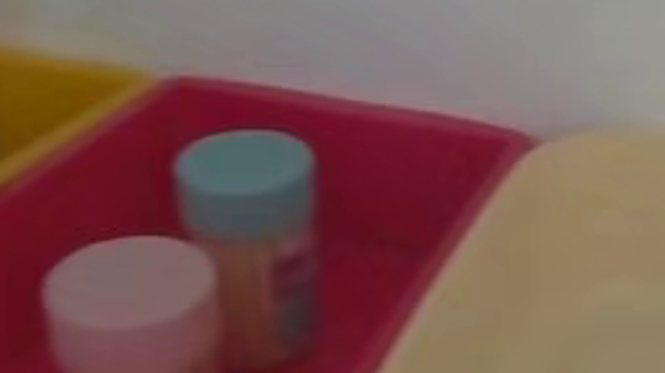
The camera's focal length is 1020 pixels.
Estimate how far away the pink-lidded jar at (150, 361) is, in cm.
28.9
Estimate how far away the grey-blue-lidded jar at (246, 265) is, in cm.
38.1
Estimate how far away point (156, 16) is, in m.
0.489
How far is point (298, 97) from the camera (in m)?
0.444
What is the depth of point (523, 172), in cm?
38.1
